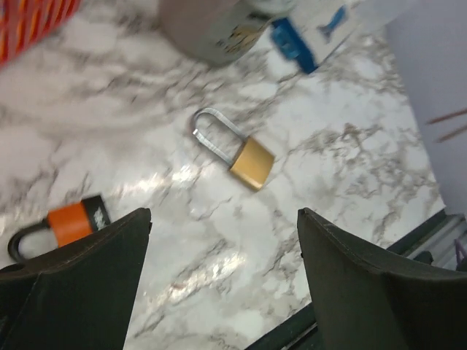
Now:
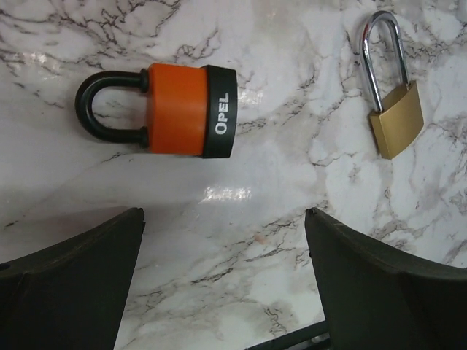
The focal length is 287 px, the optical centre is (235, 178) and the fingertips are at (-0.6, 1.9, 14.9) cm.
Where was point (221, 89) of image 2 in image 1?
[94, 208]
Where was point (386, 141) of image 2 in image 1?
[248, 181]
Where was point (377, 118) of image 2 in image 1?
[233, 169]
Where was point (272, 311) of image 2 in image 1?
[216, 337]
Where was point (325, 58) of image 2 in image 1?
[173, 152]
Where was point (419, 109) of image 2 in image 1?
[263, 150]
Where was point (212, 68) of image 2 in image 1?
[84, 200]
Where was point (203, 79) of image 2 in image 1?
[81, 207]
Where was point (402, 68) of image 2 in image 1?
[235, 133]
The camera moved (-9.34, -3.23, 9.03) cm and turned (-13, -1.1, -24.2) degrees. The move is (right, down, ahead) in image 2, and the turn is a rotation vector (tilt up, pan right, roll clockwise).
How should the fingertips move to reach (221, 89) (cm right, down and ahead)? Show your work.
Match in image 1: (94, 208)
Lens distortion: small
With the camera's turn undone = (94, 208) rotated by (13, 1.1, 24.2) degrees = (111, 84)
Shift in x = 111 − 221 = -110 px
Pixels from centre = 111 − 235 = -124 px
Depth = (focal length × move right − pixels from centre × move ahead) ÷ shift = (287 × (-9.34) − (-124) × 9.03) ÷ (-110) = (-2680.58 − (-1119.72)) ÷ (-110) = -1560.86 ÷ (-110) = 14.2 cm
Right of the camera = (x − centre x) × depth ÷ focal length = (221 − 235) × 14.2 ÷ 287 = -0.7 cm
Down from the camera = (y − centre y) × depth ÷ focal length = (89 − 178) × 14.2 ÷ 287 = -4.4 cm
From the fingertips = (right, down, depth) − fingertips = (-0.7, -4.4, 14.2) − (-0.6, 1.9, 14.9) = (-0.1, -6.3, -0.7) cm
Between the fingers? no
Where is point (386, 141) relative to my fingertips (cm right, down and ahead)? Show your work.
Match in image 1: (248, 181)
Lens distortion: small
With the camera's turn undone = (248, 181) rotated by (13, 1.1, 24.2) degrees = (265, 123)
Shift in x = 265 − 386 = -121 px
Pixels from centre = 265 − 235 = 30 px
Depth = (focal length × move right − pixels from centre × move ahead) ÷ shift = (287 × (-9.34) − 30 × 9.03) ÷ (-121) = (-2680.58 − 270.9) ÷ (-121) = -2951.48 ÷ (-121) = 24.4 cm
Right of the camera ≈ 13.0 cm
Down from the camera ≈ -3.2 cm
From the fingertips = (right, down, depth) − fingertips = (13.0, -3.2, 24.4) − (-0.6, 1.9, 14.9) = (13.6, -5.1, 9.5) cm
Between the fingers? no
